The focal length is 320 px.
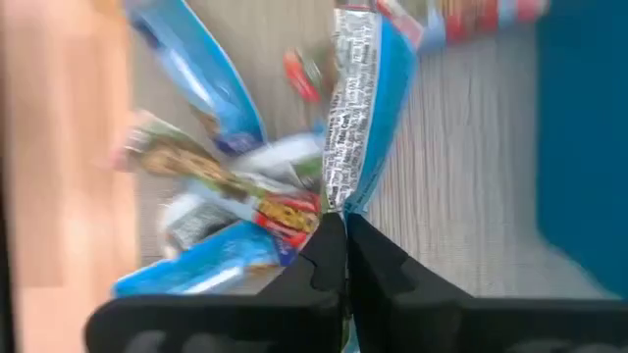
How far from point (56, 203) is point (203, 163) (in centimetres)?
15.3

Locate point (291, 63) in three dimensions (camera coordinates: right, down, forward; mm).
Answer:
(-12, -67, 188)

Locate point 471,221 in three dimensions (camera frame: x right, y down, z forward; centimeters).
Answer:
(9.4, 2.7, 18.6)

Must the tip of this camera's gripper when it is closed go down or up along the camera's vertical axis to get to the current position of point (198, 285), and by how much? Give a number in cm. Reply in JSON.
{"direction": "down", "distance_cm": 4.7}

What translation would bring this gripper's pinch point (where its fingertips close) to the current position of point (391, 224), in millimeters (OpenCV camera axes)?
(38, 12, 85)

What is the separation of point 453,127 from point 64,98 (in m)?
0.274

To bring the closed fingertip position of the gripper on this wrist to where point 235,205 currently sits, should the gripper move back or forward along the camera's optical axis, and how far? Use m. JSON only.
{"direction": "forward", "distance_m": 0.058}

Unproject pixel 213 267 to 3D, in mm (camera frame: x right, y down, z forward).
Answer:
(-58, 54, 186)

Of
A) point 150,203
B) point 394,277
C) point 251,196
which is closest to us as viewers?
point 394,277

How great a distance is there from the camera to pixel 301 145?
185 mm

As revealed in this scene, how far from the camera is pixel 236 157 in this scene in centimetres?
18.8

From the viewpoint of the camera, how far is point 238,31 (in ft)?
0.682

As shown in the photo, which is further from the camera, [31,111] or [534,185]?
[31,111]

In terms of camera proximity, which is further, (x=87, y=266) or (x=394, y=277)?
(x=87, y=266)

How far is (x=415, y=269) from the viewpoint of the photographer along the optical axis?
0.066 meters

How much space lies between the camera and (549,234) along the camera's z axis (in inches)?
6.96

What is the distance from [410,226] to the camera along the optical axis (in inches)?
7.55

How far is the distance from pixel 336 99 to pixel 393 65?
24 millimetres

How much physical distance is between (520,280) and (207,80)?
219 millimetres

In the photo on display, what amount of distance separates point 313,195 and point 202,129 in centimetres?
9.1

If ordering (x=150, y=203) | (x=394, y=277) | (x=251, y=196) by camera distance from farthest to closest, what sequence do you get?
(x=150, y=203)
(x=251, y=196)
(x=394, y=277)

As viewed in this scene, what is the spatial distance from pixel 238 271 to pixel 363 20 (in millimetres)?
143

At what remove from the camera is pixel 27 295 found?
9.46 inches

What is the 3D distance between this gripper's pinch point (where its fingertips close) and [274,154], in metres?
0.088

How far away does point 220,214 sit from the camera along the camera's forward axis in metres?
0.193

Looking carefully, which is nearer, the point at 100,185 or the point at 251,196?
the point at 251,196

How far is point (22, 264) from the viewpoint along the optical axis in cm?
24.1
